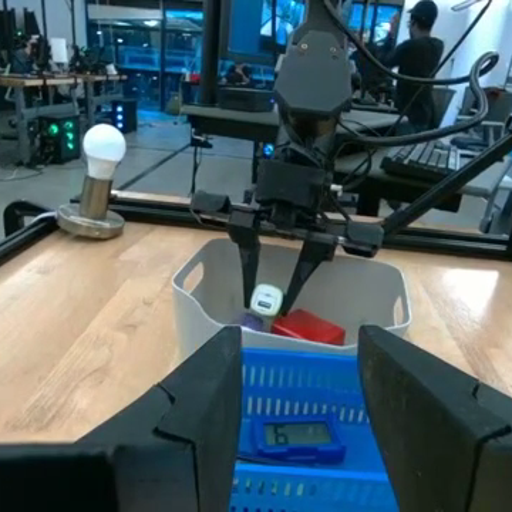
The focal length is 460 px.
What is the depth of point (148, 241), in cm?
68.3
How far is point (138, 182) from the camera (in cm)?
373.9
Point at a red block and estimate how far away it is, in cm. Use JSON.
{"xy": [300, 326], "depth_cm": 43.1}
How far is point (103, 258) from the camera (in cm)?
60.8
